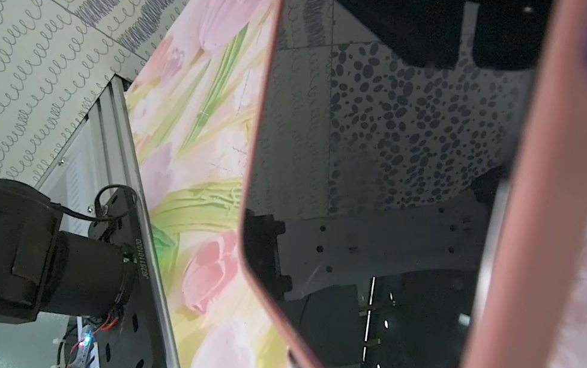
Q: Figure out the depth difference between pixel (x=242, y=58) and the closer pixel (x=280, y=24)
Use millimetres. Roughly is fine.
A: about 293 millimetres
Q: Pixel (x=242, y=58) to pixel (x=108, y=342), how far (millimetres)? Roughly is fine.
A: about 266 millimetres
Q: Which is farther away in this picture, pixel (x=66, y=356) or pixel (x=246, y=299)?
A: pixel (x=66, y=356)
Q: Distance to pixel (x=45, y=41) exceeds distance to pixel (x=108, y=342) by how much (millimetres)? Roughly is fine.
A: about 165 millimetres
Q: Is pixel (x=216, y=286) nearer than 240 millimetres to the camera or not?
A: no
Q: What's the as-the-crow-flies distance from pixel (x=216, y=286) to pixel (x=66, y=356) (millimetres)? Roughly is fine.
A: about 209 millimetres
